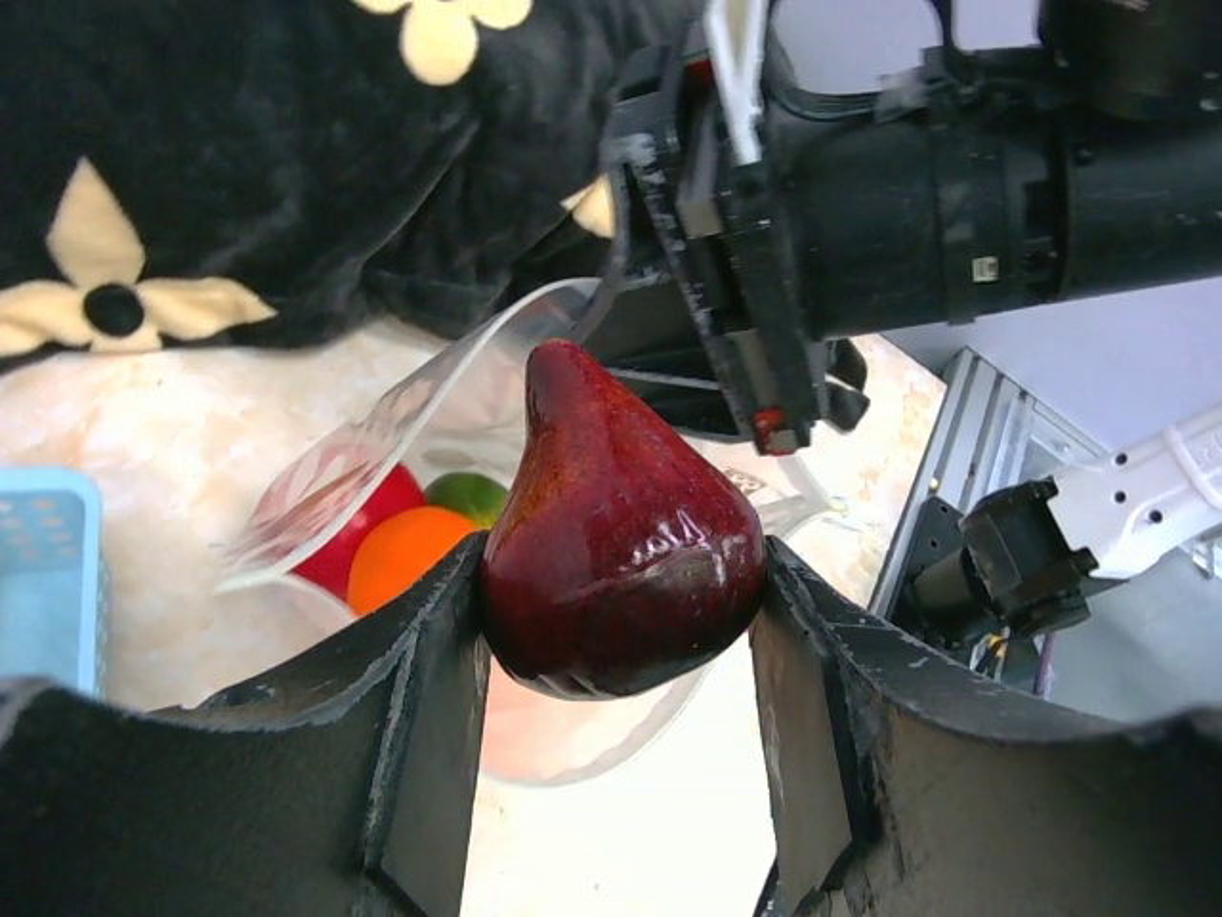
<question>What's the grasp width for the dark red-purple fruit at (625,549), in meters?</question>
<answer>It measures about 0.043 meters.</answer>
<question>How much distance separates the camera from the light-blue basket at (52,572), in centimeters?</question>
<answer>Roughly 36.5 centimeters from the viewpoint.</answer>
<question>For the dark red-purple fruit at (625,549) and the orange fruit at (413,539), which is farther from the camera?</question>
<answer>The orange fruit lies farther out.</answer>
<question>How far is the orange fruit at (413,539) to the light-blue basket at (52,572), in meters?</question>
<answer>0.205 meters or so.</answer>
